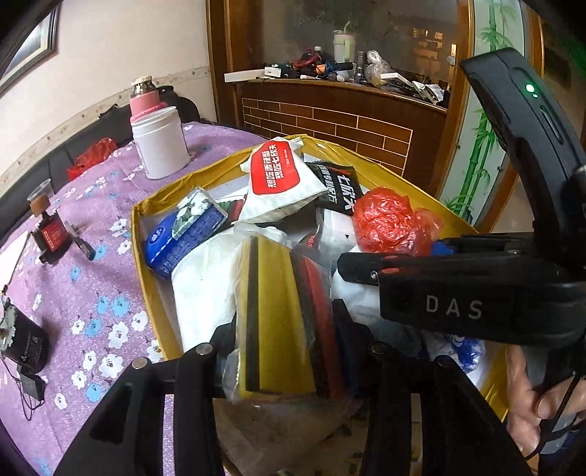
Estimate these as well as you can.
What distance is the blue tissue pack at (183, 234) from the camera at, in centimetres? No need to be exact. Roughly 16 centimetres from the viewpoint.
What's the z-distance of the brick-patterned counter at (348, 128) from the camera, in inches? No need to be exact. It's 30 inches away.
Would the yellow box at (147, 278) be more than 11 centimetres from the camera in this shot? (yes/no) Yes.
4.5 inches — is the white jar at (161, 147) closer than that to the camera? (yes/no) No.
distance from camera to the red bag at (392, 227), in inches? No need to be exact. The red bag at (392, 227) sits about 5 inches away.
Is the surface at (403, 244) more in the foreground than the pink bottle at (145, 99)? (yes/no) Yes.
